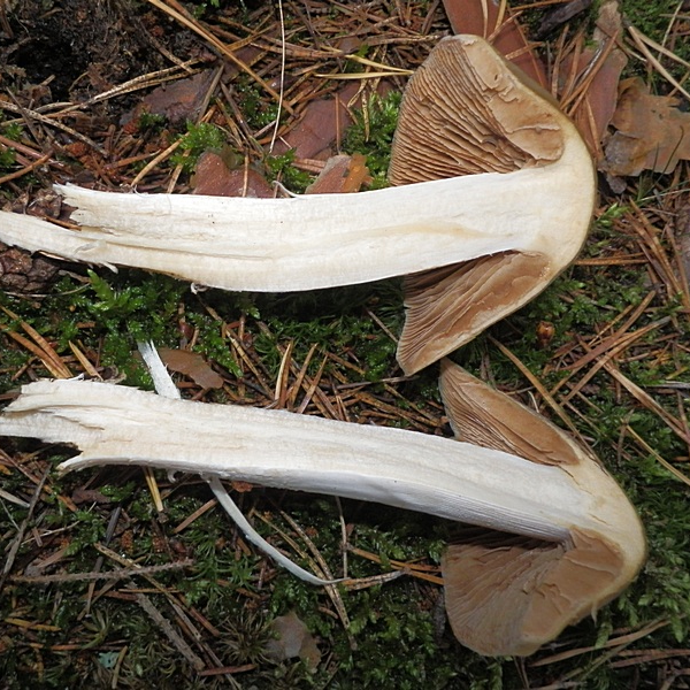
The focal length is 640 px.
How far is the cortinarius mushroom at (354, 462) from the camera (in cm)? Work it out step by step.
Endpoints: (36, 382), (581, 621)
Real size ~ 20.3 cm
Size in pixels = sqrt((581 - 36)**2 + (621 - 382)**2) = 595 px
Depth = focal length * real size / size in pixels = 640 * 20.3 / 595 = 21.8 cm
